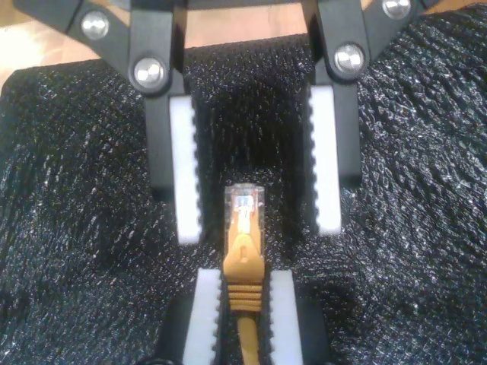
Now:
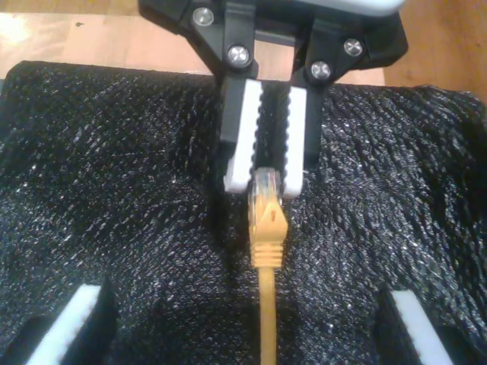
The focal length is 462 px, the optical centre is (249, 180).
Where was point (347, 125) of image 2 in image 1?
[389, 67]
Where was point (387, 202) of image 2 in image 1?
[456, 148]
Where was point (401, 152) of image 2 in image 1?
[461, 86]
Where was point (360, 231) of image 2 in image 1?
[429, 188]
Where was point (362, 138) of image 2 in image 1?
[411, 79]
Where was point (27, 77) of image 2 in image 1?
[23, 87]
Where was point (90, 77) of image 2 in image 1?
[90, 73]
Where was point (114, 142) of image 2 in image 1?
[127, 139]
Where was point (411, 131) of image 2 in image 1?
[468, 59]
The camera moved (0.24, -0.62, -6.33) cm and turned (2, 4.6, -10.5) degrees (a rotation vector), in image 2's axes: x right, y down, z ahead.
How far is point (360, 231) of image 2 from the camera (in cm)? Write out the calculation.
Same point in image 1: (429, 188)
Lens distortion: small
Corrected for the turn = (429, 188) rotated by (-2, -4.6, 10.5) degrees = (382, 232)
Shift in x = 382 - 360 = 22 px
Pixels from centre = 382 - 249 = 133 px
Depth = (focal length * move right - pixels from centre * move ahead) / shift = (462 * 0.24 - 133 * (-6.33)) / 22 = (110.88 - (-841.89)) / 22 = 952.77 / 22 = 43.3 cm
